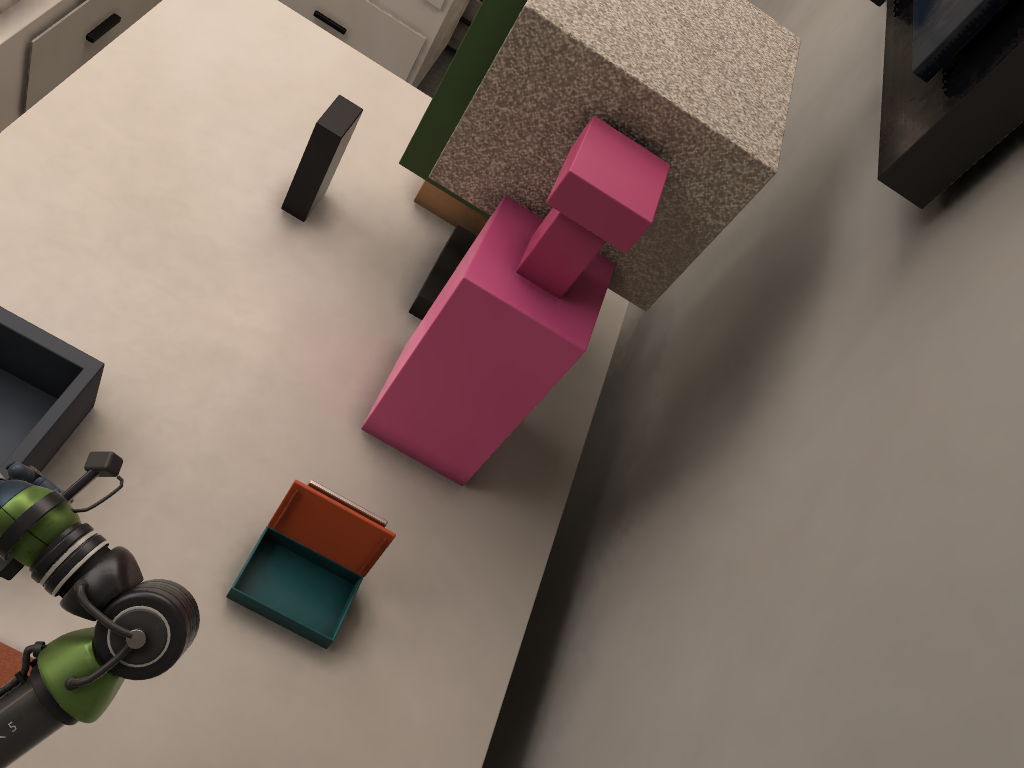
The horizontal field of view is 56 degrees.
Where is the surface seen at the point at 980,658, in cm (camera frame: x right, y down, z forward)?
(30.9, 18.1, 63.9)

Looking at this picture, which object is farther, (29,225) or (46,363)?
(29,225)

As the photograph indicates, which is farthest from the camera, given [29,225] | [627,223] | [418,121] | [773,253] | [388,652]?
[418,121]

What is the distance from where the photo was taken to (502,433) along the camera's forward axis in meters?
1.226

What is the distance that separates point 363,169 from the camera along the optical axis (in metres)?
1.579

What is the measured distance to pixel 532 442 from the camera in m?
1.431

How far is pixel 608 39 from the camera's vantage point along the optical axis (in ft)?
3.382

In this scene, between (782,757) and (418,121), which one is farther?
(418,121)

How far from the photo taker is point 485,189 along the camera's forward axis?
1168mm

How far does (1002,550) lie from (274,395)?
2.926 feet

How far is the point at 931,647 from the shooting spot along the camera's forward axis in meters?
0.686

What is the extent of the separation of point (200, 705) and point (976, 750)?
759 mm

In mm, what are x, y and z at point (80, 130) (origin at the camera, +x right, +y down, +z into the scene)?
(-605, -355, 1362)

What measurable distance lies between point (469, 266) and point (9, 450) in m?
0.547

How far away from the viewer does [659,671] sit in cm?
104.2

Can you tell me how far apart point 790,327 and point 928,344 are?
1.042 feet

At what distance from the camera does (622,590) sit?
4.119ft

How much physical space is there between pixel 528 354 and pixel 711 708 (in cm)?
42.9

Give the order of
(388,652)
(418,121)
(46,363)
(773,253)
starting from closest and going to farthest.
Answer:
(46,363)
(388,652)
(773,253)
(418,121)

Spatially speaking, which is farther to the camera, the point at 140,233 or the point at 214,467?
the point at 140,233

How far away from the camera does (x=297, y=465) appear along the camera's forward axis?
123.4 cm

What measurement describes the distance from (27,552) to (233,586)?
32.1 cm

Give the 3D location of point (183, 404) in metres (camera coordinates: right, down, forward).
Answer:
(-0.408, 0.025, 1.207)
